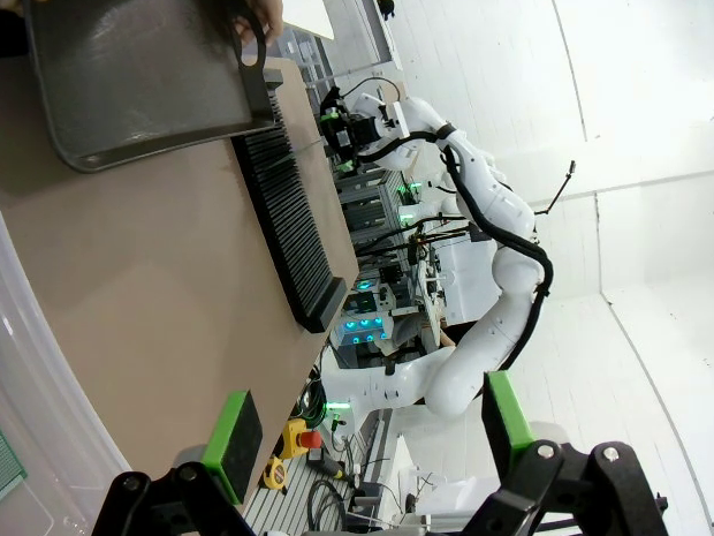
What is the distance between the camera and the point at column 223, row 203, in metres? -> 0.592 m, roughly.
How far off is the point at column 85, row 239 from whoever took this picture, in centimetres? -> 34.3 cm.
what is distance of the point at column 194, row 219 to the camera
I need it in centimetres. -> 51.8 cm from the camera.
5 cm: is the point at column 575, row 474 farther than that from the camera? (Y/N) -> Y
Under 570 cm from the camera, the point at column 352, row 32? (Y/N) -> Y
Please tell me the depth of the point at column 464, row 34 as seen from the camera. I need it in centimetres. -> Roughly 365.6 cm.
